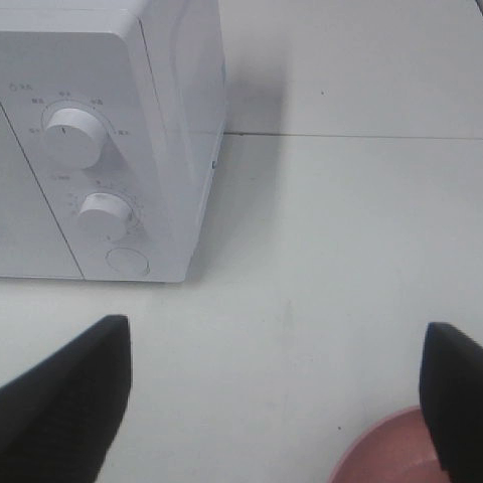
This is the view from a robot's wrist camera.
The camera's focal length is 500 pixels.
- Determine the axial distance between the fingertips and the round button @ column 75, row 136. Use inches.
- Approx. 8.6 inches.
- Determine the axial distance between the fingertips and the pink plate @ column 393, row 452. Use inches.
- Approx. 6.9 inches.
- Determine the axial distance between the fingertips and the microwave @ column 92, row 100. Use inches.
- Approx. 8.8 inches.
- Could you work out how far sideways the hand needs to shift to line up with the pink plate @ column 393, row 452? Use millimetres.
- Right: 84 millimetres.
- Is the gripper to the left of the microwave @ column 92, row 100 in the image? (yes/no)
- No.
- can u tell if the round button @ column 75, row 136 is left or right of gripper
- Left.
